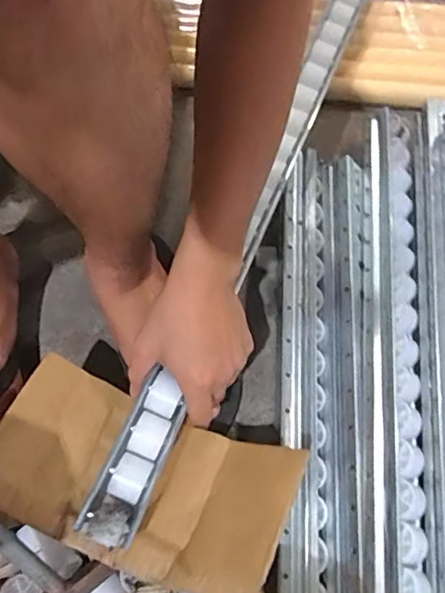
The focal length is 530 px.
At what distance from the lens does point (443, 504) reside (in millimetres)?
427

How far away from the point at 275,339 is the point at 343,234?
134 millimetres

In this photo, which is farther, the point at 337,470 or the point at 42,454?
the point at 337,470

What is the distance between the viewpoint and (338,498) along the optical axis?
1.543 feet

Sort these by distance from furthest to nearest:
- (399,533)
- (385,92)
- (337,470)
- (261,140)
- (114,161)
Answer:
(385,92), (337,470), (399,533), (261,140), (114,161)

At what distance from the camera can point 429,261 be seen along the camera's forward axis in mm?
535

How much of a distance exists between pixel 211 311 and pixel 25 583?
292 mm

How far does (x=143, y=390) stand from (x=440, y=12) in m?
0.678

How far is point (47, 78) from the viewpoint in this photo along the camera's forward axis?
8.24 inches

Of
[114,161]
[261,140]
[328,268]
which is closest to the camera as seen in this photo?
[114,161]

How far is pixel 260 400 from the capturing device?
0.547m

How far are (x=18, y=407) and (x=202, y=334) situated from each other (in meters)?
0.164

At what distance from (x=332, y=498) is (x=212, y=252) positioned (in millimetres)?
253

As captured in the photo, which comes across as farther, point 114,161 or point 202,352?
point 202,352

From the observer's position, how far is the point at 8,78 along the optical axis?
0.206 metres

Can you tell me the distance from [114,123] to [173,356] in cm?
20.7

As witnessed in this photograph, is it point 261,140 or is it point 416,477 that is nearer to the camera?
point 261,140

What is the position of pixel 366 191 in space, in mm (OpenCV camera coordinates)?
(166, -120, 621)

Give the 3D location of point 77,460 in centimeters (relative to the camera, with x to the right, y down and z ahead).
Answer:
(-12.1, 13.7, 43.6)

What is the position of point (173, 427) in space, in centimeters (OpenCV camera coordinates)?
(-4.0, 10.8, 42.8)

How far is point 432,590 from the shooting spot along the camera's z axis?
16.29 inches

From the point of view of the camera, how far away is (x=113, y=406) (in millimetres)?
466

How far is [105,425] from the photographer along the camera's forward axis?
1.498 feet
